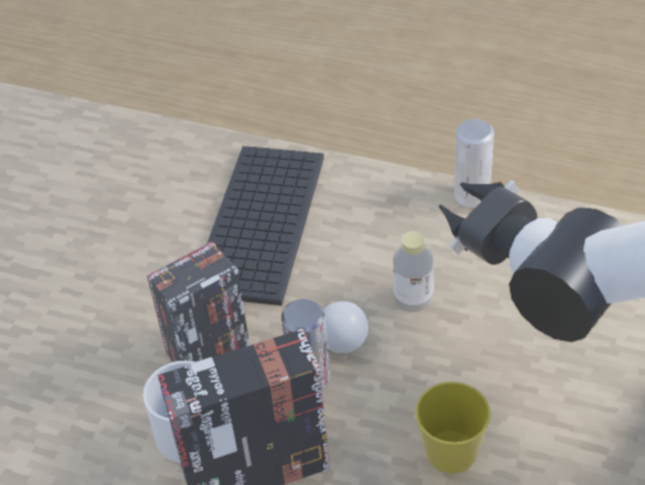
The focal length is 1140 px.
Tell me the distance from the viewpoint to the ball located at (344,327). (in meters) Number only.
1.46
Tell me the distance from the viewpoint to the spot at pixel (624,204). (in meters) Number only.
2.85
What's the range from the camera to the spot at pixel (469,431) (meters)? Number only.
1.39
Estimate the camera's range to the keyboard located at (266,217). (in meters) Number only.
1.66
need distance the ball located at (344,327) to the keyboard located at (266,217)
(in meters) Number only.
0.27
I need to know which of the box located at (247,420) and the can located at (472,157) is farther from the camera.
can
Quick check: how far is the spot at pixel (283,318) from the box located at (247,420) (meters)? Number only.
0.16
